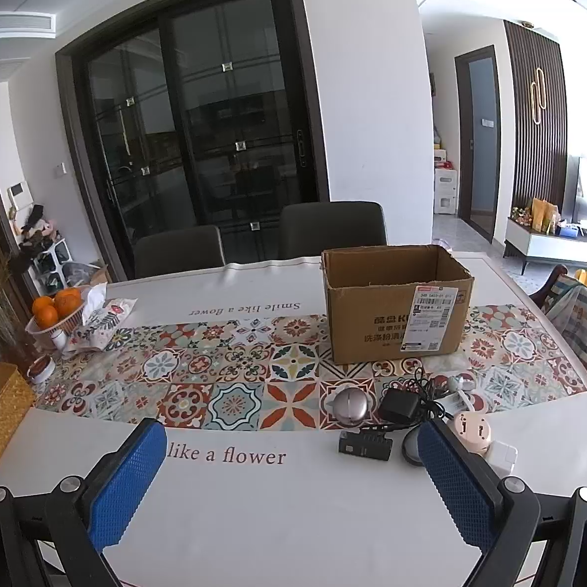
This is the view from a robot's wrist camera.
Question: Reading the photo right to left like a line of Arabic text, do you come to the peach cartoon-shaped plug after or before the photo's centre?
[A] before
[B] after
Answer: A

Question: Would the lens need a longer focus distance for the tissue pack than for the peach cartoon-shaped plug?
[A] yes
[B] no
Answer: A

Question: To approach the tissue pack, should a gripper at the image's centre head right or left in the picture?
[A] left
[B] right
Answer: A

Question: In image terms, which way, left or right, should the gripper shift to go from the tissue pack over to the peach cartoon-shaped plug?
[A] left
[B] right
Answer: B

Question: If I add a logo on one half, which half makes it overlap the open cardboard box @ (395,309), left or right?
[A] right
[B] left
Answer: A

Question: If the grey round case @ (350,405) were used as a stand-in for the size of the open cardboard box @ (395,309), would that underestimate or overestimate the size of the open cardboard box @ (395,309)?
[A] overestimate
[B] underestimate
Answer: B

